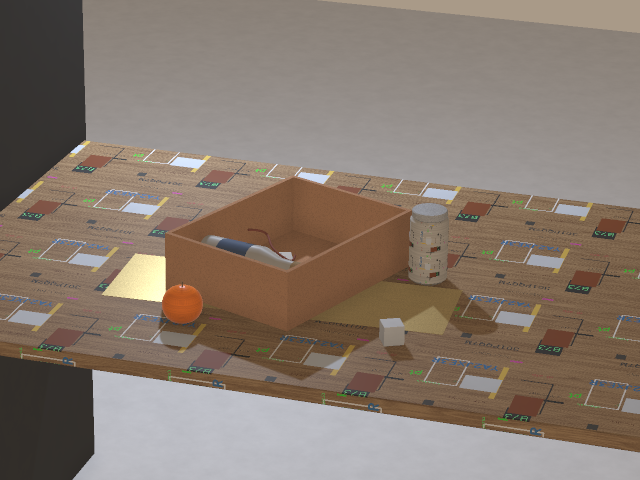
In camera coordinates, the spot at (297, 269) has a depth of 4.10 m.
Relative to the camera, the jar located at (428, 244) sits at a depth of 4.28 m.
In the comparison between the cube located at (391, 332) and the spot at (126, 99), the closer to the camera is the cube located at (391, 332).
From the viewpoint of this photo, the spot at (278, 196) is 4.50 m away.
The spot at (238, 275) has a depth from the camera of 4.15 m.
